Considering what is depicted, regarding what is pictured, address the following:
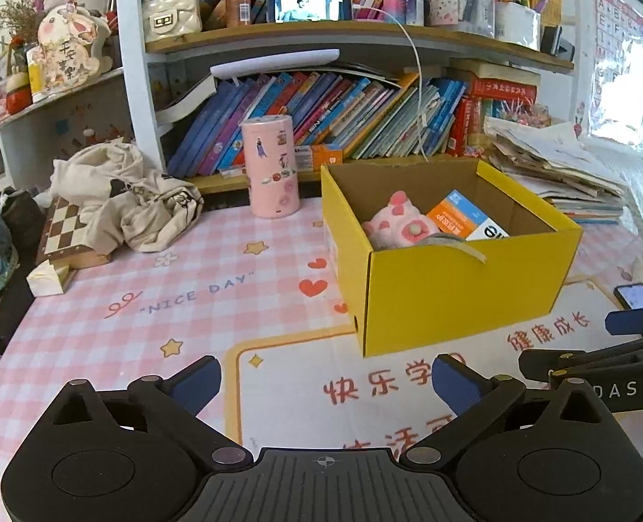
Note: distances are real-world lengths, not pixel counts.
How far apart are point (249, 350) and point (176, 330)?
9.5 cm

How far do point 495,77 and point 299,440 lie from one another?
808mm

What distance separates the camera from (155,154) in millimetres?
526

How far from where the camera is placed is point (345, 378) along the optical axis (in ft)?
0.944

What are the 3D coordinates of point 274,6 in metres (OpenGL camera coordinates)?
(-0.089, 0.470, -0.474)

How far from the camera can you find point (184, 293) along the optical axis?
1.322 ft

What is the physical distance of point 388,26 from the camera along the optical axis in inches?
18.97

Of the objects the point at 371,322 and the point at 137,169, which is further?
the point at 137,169

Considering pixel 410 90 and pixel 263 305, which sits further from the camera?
pixel 410 90

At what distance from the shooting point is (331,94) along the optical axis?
60.9 cm

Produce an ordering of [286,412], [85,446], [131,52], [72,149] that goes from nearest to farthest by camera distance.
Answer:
[85,446] → [286,412] → [131,52] → [72,149]

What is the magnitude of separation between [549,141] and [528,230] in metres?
0.454

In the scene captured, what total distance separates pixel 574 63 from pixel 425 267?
0.770 m

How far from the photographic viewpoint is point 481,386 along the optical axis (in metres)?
0.092

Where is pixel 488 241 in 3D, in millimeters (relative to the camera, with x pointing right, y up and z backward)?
(137, 17, -250)

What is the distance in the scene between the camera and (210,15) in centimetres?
47.0

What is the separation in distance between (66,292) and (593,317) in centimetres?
76.6

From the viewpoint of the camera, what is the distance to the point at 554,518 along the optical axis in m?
0.032

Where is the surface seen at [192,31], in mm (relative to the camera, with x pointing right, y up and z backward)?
(-223, 399, -442)

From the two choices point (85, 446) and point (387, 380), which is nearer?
point (85, 446)

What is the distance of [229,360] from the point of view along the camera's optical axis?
1.019 ft

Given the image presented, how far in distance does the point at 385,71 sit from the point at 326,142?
0.205 metres

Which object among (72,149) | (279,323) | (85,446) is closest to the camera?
(85,446)
